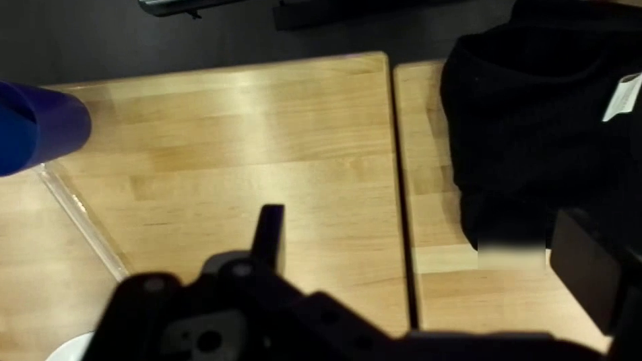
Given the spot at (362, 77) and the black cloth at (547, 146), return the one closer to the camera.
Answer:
the black cloth at (547, 146)
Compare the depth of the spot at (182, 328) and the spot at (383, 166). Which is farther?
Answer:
the spot at (383, 166)
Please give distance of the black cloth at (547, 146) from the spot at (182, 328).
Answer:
36.7 cm
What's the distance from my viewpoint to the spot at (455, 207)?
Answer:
47.7 cm
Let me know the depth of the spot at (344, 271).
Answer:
49.8 cm
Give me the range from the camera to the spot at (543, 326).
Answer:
48.4 cm
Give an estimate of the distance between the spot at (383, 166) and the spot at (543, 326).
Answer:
22.4 cm
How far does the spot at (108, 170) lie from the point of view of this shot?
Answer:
51.0 cm
